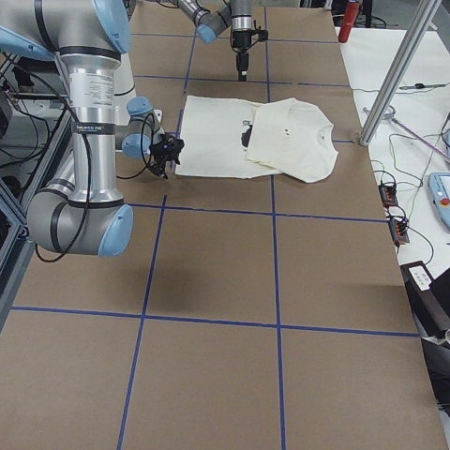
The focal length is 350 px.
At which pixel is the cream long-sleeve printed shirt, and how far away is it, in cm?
(227, 137), 146.5 cm
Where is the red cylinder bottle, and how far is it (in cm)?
(351, 15), 198.8 cm
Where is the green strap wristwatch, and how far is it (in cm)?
(417, 85), 186.6 cm
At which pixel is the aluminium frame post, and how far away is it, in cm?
(426, 16), 101.1 cm
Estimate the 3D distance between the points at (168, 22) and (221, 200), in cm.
137.7
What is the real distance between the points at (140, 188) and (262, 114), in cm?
65.3
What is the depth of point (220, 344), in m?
0.979
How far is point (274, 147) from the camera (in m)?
1.441
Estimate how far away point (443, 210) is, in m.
1.337
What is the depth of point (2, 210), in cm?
197.2
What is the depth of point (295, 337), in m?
0.988
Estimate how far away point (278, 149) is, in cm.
142.1
